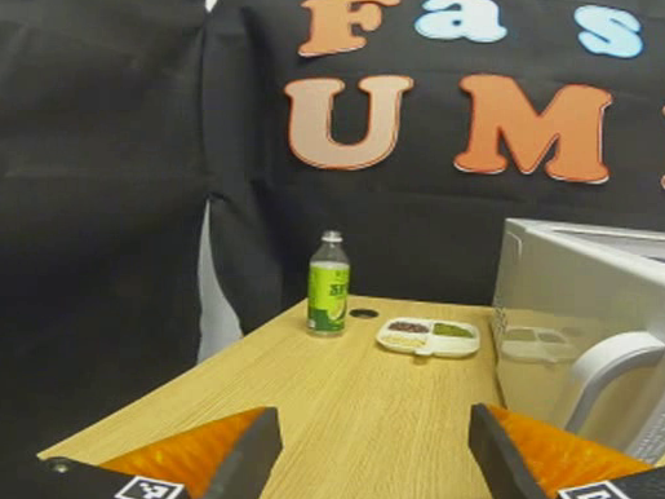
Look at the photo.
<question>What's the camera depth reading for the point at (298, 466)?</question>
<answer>322 mm</answer>
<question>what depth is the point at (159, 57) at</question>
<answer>948 mm</answer>
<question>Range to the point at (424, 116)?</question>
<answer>924 mm</answer>
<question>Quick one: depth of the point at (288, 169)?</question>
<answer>1072 mm</answer>
